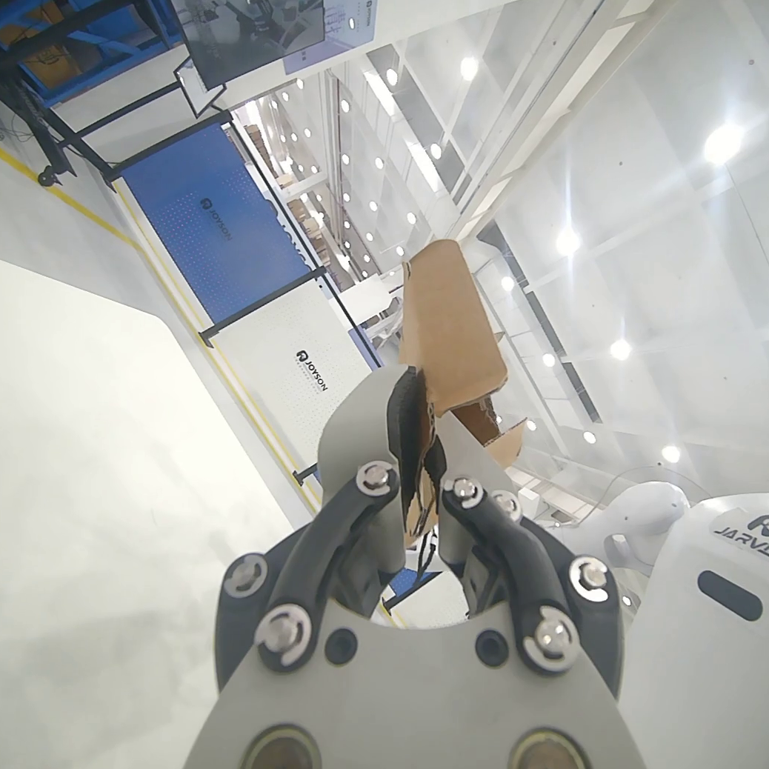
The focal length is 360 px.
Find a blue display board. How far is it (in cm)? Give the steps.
Position in the image: (195, 191)
Opposite edges: (170, 145), (263, 296)
Size in the image = sqrt((263 - 170)^2 + (296 - 145)^2) = 177 px
True size: about 145.7 cm
Distance = focal length * true size / size in the image = 360 * 145.7 / 177 = 296.3 cm
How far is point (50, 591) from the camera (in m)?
0.205
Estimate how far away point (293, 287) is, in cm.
288.6
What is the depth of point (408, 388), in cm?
11.9
